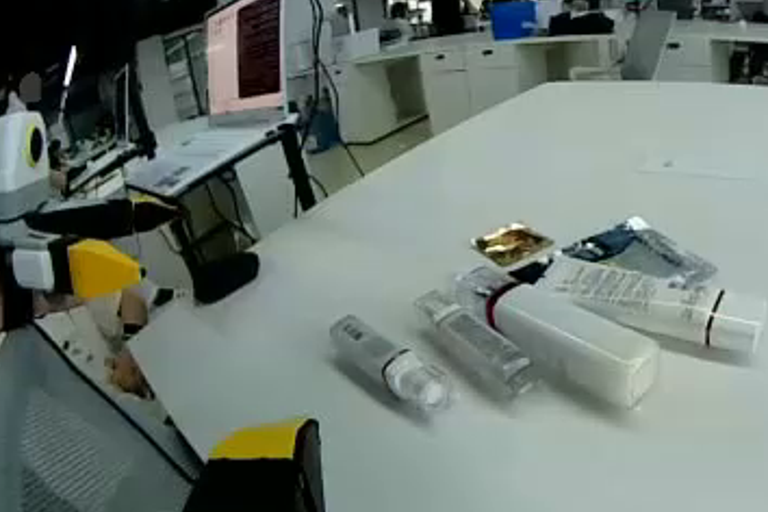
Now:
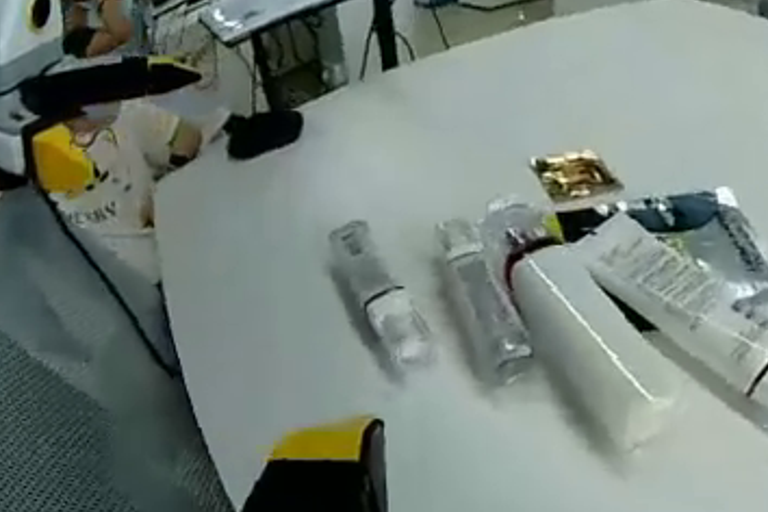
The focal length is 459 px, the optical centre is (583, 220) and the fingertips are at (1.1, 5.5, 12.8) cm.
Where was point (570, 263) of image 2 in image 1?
[535, 296]
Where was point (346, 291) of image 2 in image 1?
[354, 373]
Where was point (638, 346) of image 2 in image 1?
[611, 332]
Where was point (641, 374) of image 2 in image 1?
[619, 351]
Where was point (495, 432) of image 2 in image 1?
[521, 431]
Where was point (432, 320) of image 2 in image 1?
[441, 366]
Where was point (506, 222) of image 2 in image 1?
[473, 284]
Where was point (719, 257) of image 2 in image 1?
[647, 264]
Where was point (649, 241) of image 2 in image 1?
[590, 267]
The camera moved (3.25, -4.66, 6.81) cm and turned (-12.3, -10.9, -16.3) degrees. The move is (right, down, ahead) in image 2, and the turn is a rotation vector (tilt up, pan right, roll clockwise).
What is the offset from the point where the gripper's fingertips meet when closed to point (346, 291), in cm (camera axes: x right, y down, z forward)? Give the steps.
Same point in image 1: (354, 373)
Lens distortion: too large to triangulate
Estimated depth ≈ 28.9 cm
Right of the camera ≈ -16.7 cm
Down from the camera ≈ 5.0 cm
Offset = (right, down, depth) − fingertips = (-16.7, 5.0, 28.9) − (1.1, 5.5, 12.8) = (-17.8, -0.5, 16.1) cm
If I closed now, would that point be between the fingertips? no
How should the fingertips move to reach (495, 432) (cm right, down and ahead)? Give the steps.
Same point in image 1: (521, 431)
Lens distortion: noticeable, but triangulation still works here
With the camera's turn undone = (521, 431) rotated by (12.3, 10.9, 16.3) degrees = (570, 308)
Parallax in y = 308 − 432 = -124 px
Pixels from centre = 308 − 220 = 88 px
Depth = (focal length × move down − pixels from centre × move ahead) / parallax = (459 × (-4.66) − 88 × 6.81) / (-124) = (-2138.94 − 599.28) / (-124) = -2738.22 / (-124) = 22.1 cm
Right of the camera ≈ -4.6 cm
Down from the camera ≈ 11.3 cm
Offset = (right, down, depth) − fingertips = (-4.6, 11.3, 22.1) − (1.1, 5.5, 12.8) = (-5.7, 5.8, 9.3) cm
If I closed now, would that point be between the fingertips? no
